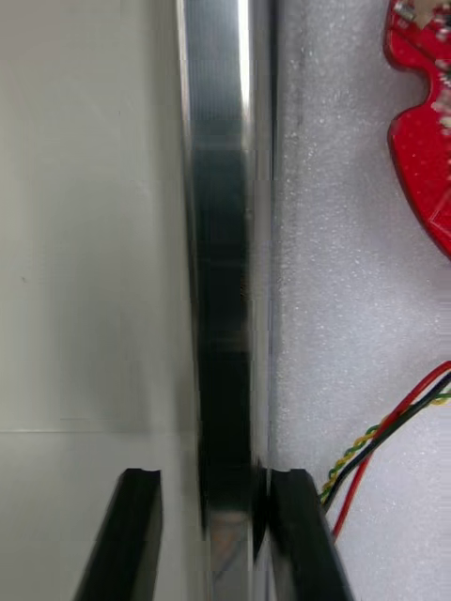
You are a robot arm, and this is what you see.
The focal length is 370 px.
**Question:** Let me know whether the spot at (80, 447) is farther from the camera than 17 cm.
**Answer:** no

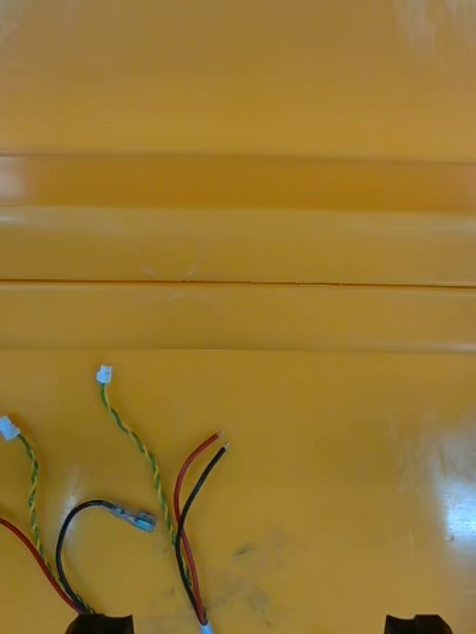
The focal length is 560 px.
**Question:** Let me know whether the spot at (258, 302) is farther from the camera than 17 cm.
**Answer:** no

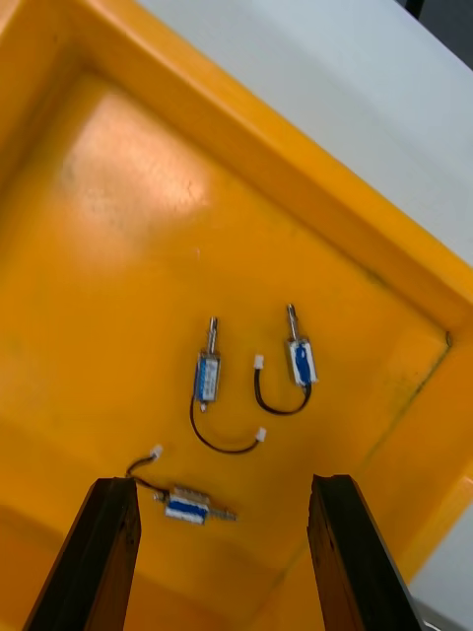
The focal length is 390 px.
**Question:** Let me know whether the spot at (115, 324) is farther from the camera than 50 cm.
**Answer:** no

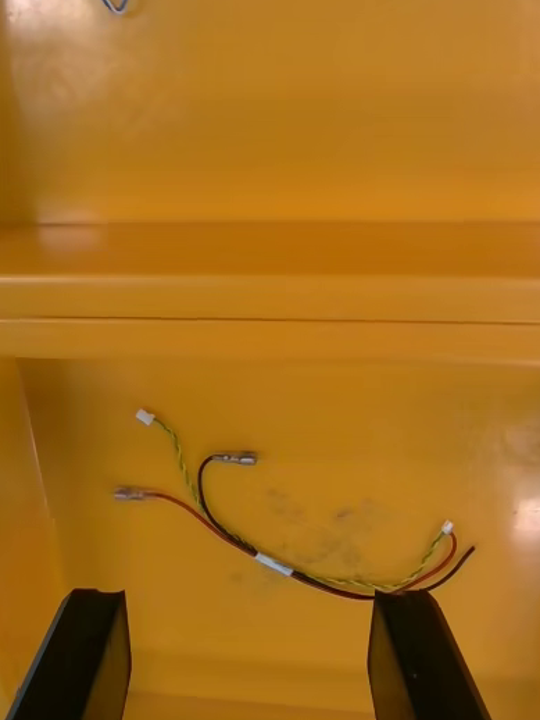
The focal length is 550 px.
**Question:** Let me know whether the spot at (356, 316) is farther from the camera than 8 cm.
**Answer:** yes

